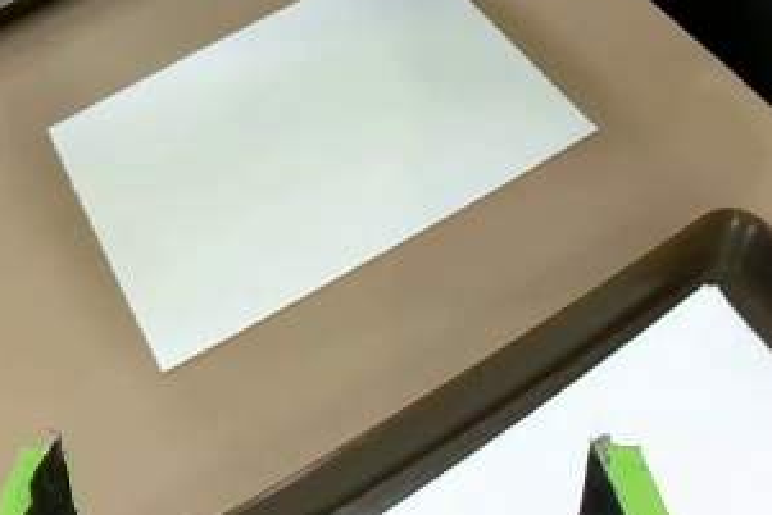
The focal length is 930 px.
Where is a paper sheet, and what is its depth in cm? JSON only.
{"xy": [368, 111], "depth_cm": 58.2}
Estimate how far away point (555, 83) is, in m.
0.575
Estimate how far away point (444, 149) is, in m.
0.557
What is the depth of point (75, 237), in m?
0.560
